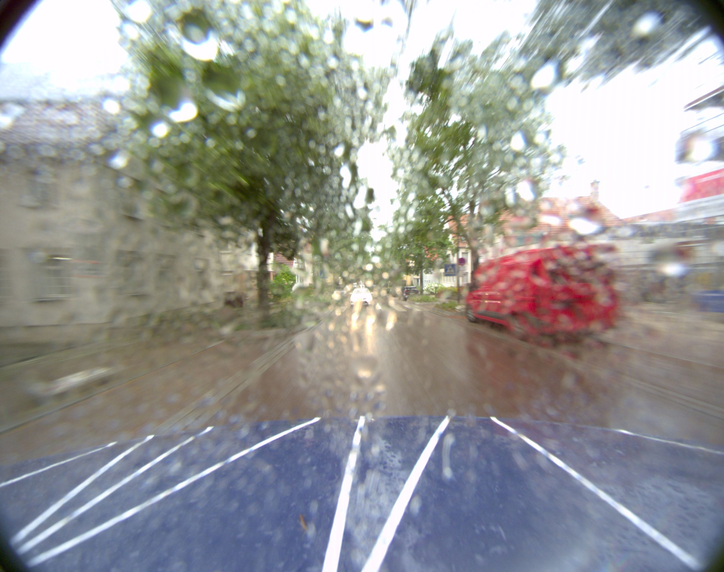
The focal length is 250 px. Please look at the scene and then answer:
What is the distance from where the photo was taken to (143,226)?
898cm

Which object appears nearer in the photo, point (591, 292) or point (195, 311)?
point (591, 292)

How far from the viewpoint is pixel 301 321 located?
10.3 meters

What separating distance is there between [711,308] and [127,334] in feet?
59.8

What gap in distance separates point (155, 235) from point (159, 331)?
3.88m

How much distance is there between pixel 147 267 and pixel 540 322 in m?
12.4

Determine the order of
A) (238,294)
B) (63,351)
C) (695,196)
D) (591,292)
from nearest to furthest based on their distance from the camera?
(591,292), (63,351), (695,196), (238,294)

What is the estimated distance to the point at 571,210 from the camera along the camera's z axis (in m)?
24.8

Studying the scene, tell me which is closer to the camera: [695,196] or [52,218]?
[52,218]

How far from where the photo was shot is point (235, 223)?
21.4ft

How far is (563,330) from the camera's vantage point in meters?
5.89

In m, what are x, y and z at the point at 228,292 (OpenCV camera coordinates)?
(-9.32, 0.26, 17.57)

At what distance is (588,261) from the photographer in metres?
5.94

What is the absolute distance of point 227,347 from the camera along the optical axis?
7332 millimetres

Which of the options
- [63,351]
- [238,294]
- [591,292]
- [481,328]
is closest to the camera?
[591,292]

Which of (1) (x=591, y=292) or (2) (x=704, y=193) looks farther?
(2) (x=704, y=193)

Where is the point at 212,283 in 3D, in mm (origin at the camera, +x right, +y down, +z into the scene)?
(-7947, -284, 13404)

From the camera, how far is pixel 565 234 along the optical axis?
22.5m

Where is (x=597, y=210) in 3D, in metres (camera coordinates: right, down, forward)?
(21.13, -7.08, 22.99)

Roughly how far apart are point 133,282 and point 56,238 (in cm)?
218

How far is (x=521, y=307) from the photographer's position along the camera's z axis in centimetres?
670

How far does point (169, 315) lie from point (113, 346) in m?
2.90

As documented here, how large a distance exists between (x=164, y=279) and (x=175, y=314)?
1518 millimetres
